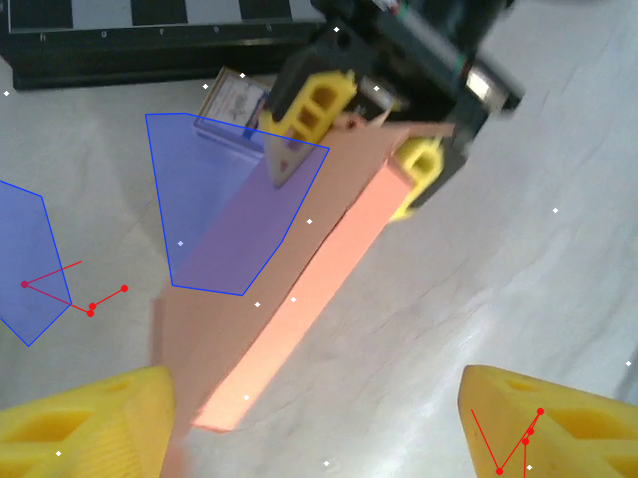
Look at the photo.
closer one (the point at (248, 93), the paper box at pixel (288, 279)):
The paper box at pixel (288, 279).
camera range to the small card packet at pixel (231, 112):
303 millimetres.
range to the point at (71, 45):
274 millimetres.
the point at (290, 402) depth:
278 millimetres.
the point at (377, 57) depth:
175 millimetres.
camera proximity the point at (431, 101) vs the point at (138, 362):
The point at (431, 101).
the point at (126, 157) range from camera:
302 millimetres.
